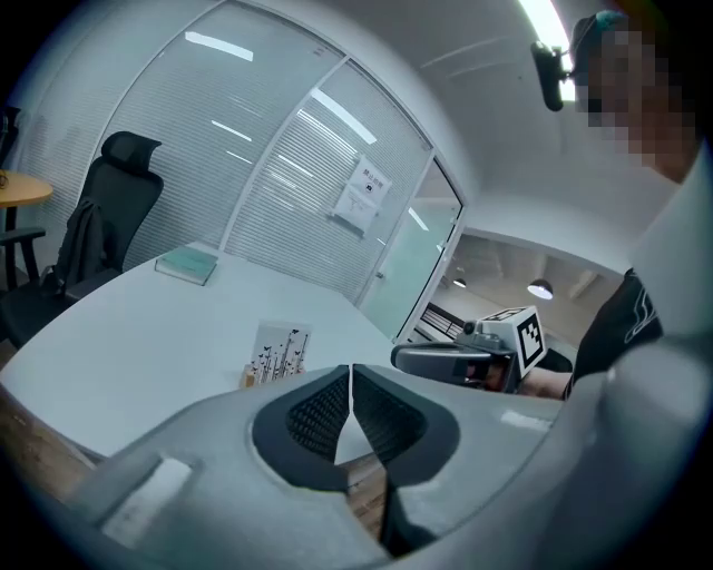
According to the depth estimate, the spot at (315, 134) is 858 mm from the camera.
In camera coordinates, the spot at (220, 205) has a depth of 751 mm.
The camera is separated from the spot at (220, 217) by 772 mm.
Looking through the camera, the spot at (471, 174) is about 1786 mm away.
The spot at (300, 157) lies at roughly 876 mm from the camera.
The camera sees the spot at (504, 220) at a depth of 1659 mm.
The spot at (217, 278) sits 530 mm from the camera.
